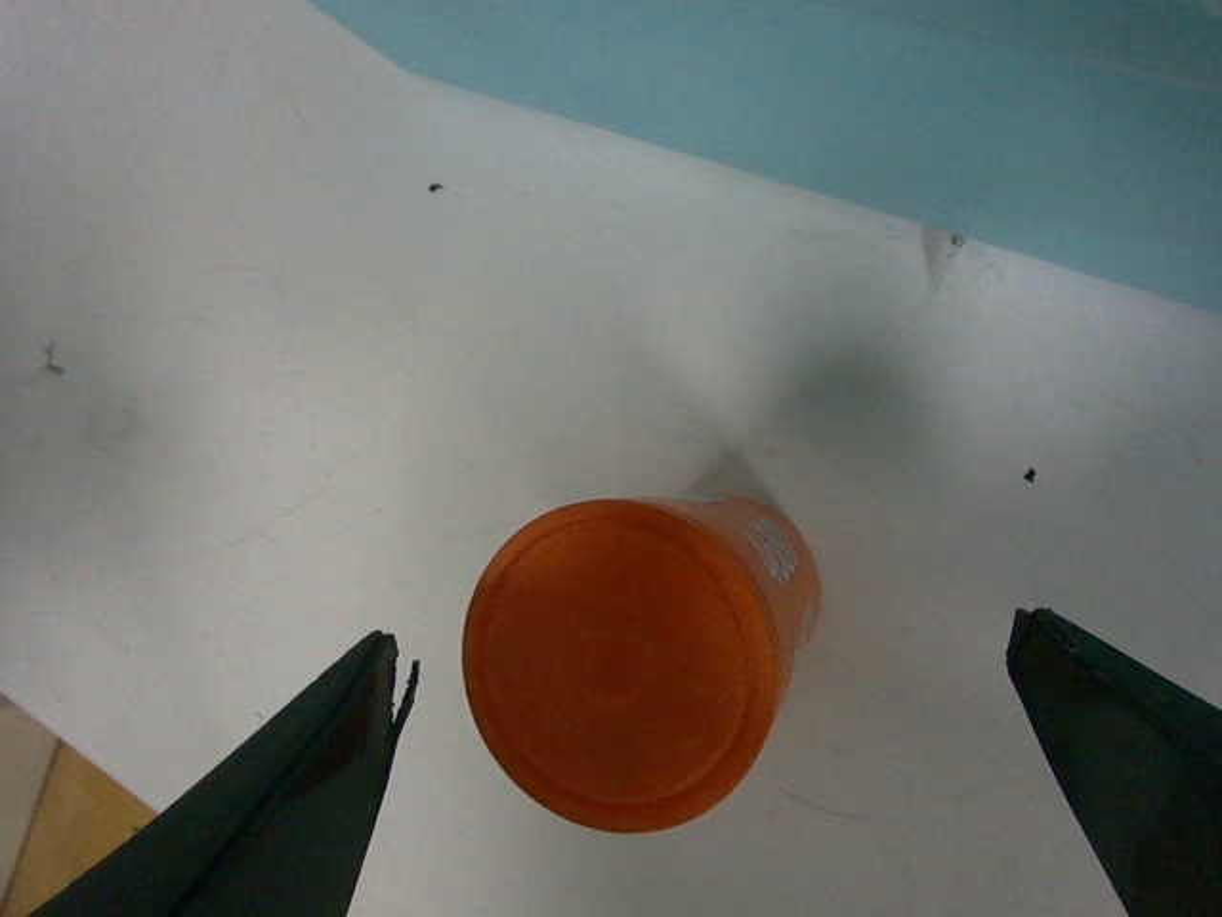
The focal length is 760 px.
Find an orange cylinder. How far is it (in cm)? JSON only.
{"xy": [634, 635], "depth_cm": 10.3}
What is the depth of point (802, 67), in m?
0.107
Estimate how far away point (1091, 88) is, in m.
0.083
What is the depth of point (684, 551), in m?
0.102
